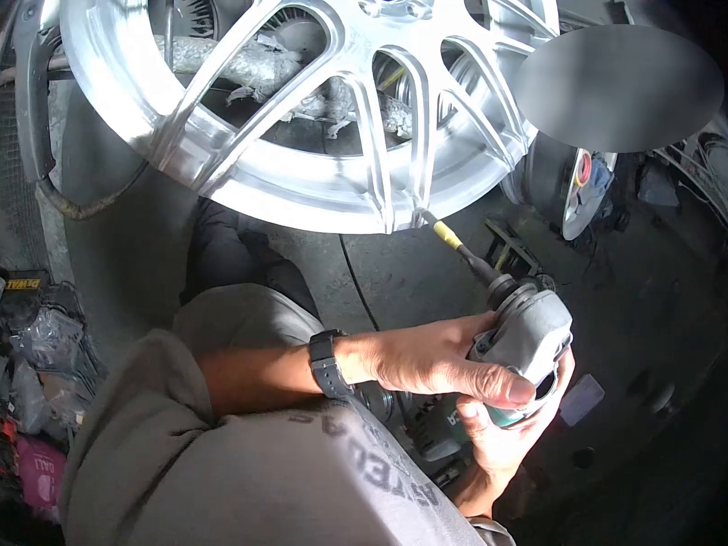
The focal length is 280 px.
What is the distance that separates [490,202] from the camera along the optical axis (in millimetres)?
1838

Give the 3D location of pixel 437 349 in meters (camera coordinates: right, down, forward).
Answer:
(0.054, 0.055, 0.193)

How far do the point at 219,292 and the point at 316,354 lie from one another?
30.3 cm

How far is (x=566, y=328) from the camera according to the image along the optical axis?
0.508 ft

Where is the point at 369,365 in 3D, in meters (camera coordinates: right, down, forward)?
(0.006, 0.075, 0.218)

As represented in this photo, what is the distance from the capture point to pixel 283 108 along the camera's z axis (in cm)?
17.8

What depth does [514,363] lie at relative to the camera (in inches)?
6.41

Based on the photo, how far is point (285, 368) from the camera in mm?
225

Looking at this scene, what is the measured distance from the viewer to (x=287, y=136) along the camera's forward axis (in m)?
0.941

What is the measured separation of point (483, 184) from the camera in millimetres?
327

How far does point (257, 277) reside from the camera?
1.761ft

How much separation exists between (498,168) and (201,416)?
0.447 meters

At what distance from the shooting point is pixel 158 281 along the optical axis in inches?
16.47

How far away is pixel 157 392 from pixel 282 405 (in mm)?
121

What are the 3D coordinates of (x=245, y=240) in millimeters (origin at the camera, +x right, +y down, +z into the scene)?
(-271, -77, 602)

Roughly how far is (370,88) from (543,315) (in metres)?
0.226
